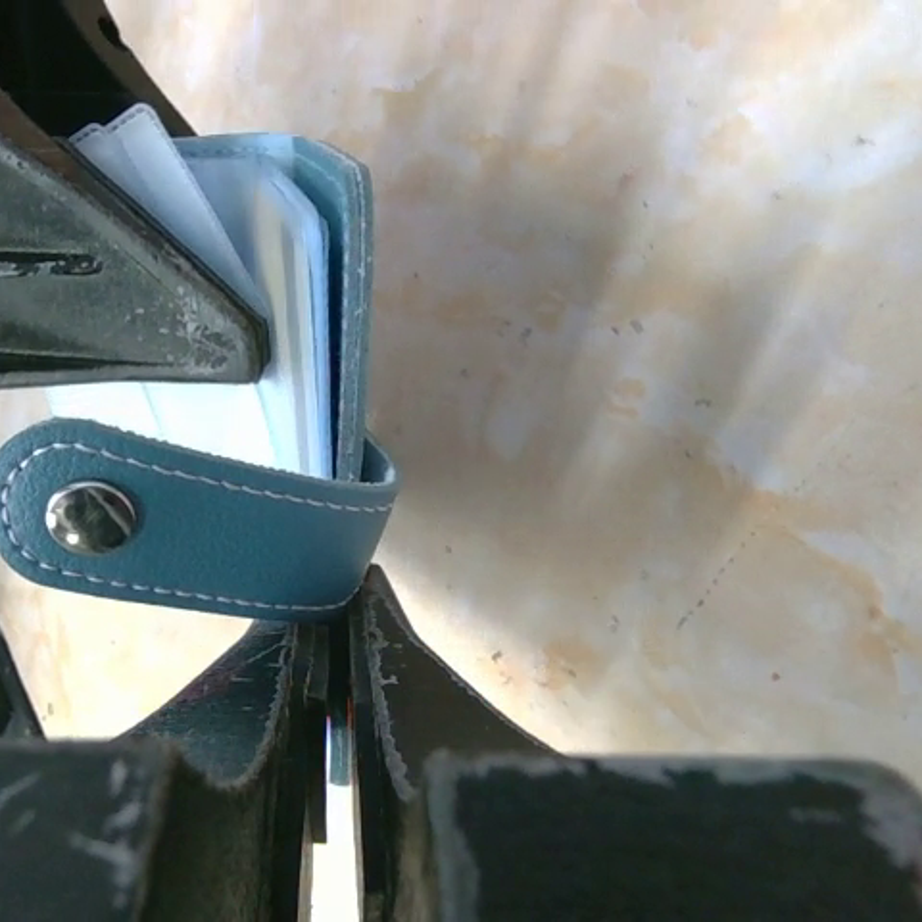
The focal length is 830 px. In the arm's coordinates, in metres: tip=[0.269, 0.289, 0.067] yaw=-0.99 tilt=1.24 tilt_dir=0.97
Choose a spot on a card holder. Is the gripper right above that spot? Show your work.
Card holder: pixel (137, 519)
Spot straight below the gripper: (527, 591)
Gap right in the picture ~ 0.026 m (measured in the arm's xy plane; from this camera angle, the point appears left of the landing spot)
Gap up in the picture ~ 0.003 m
Picture right, in the arm's axes = (cos(yaw), sin(yaw)) = (cos(-0.99), sin(-0.99)) = (0.549, -0.836)
Picture up, in the arm's axes = (-sin(yaw), cos(yaw)) = (0.836, 0.549)
Move = gap right * picture right + gap up * picture up = 0.026 * (0.549, -0.836) + 0.003 * (0.836, 0.549) = (0.017, -0.020) m
New position = tip + move = (0.269, 0.289) + (0.017, -0.020) = (0.286, 0.269) m
Distance to move = sqrt(0.017**2 + (-0.020)**2) = 0.026 m
Lined up (within 0.02 m)? 0.026 >= 0.02, so no
